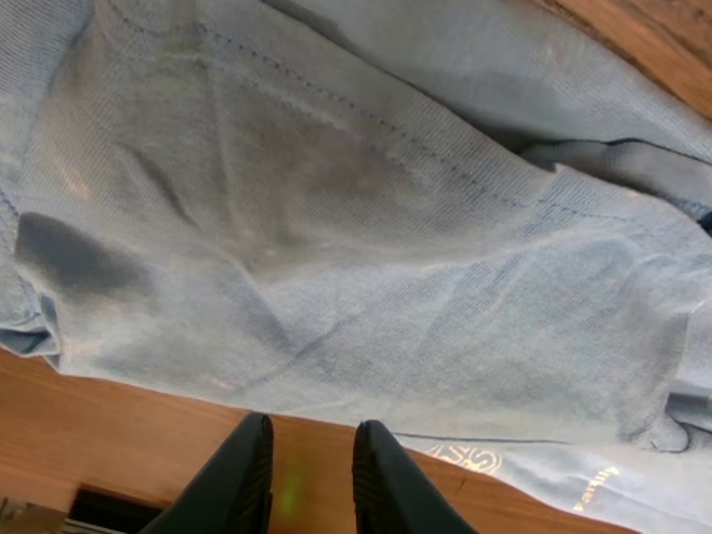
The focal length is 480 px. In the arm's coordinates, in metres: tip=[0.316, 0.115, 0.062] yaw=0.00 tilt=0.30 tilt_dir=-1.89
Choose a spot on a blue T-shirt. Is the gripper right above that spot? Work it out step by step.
Blue T-shirt: at (330, 223)
Spot straight below the gripper: (336, 226)
Gap right in the picture ~ -0.001 m
Gap up in the picture ~ 0.014 m
Picture right, in the arm's axes = (cos(yaw), sin(yaw)) = (cos(0.00), sin(0.00)) = (1.000, 0.000)
Picture up, in the arm's axes = (-sin(yaw), cos(yaw)) = (0.000, 1.000)
Move = gap right * picture right + gap up * picture up = -0.001 * (1.000, 0.000) + 0.014 * (0.000, 1.000) = (-0.001, 0.014) m
Goal = tip + move = (0.316, 0.115) + (-0.001, 0.014) = (0.315, 0.129) m
Length of the move = sqrt((-0.001)**2 + 0.014**2) = 0.014 m
Lined up (within 0.02 m)? 0.014 < 0.02, so yes
